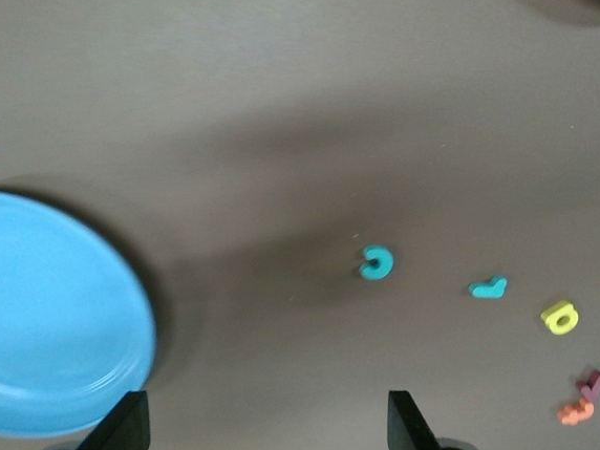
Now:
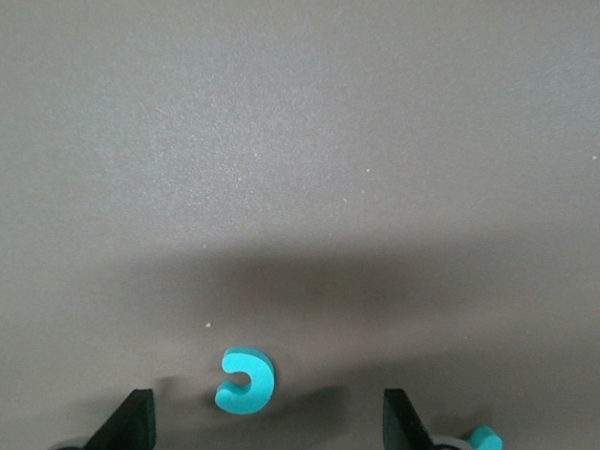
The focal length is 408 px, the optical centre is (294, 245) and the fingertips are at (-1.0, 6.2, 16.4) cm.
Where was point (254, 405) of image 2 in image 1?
[382, 274]
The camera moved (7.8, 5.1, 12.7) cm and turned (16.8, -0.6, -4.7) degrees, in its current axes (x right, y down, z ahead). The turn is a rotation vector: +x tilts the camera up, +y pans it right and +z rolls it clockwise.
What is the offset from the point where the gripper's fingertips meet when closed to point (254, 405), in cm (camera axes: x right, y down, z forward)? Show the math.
Match in image 1: (382, 274)
Lens distortion: small
With the camera's turn undone = (382, 274) rotated by (-16.8, 0.6, 4.7) degrees = (385, 409)
Disparity in x = 385 - 254 = 131 px
Pixels from centre = 385 - 294 = 91 px
Depth = (focal length * move right - pixels from centre * move ahead) / disparity = (408 * 7.8 - 91 * 12.7) / 131 = (3182.4 - 1155.7) / 131 = 2026.7 / 131 = 15.5 cm
Right of the camera = (x - centre x) * depth / focal length = (254 - 294) * 15.5 / 408 = -1.5 cm
Down from the camera = (y - centre y) * depth / focal length = (405 - 245) * 15.5 / 408 = 6.1 cm
Offset = (right, down, depth) - fingertips = (-1.5, 6.1, 15.5) - (-1.0, 6.2, 16.4) = (-0.5, -0.1, -0.9) cm
Between the fingers? yes
